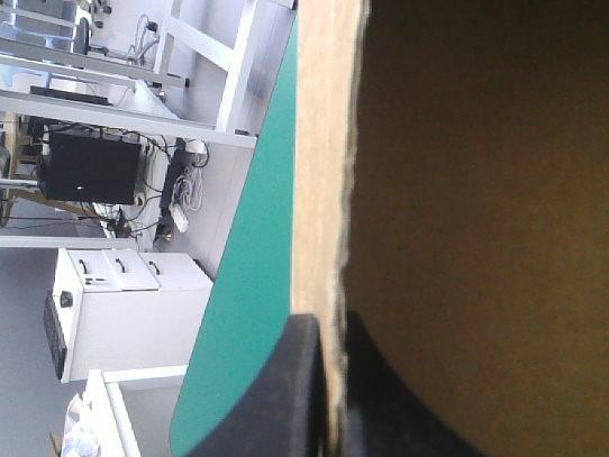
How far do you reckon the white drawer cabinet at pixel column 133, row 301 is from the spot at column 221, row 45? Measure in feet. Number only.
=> 3.9
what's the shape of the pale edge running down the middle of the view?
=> a long, narrow strip
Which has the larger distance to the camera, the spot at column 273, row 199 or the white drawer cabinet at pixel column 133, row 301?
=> white drawer cabinet at pixel column 133, row 301
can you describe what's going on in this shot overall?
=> a big brown panel with a pale edge fills the right side, right up close to the camera, with dark gripper parts at the bottom. behind it there's a green surface, and off to the left is a cluttered room with white furniture, cables and some dark equipment. the room looks tilted sideways.
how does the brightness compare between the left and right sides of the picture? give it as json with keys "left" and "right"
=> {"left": "brighter", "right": "darker"}
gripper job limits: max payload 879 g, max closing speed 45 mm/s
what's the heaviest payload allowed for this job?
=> the max payload is 879 g.
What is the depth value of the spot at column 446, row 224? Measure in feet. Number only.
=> 0.5
